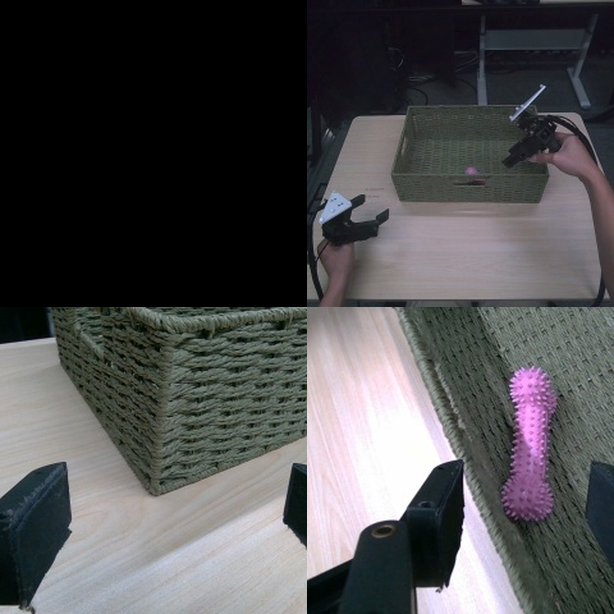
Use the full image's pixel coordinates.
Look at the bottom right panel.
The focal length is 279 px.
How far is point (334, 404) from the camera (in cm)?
32.6
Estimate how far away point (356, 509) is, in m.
0.29
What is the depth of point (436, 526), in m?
0.07
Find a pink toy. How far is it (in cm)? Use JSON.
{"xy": [530, 457], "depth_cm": 21.1}
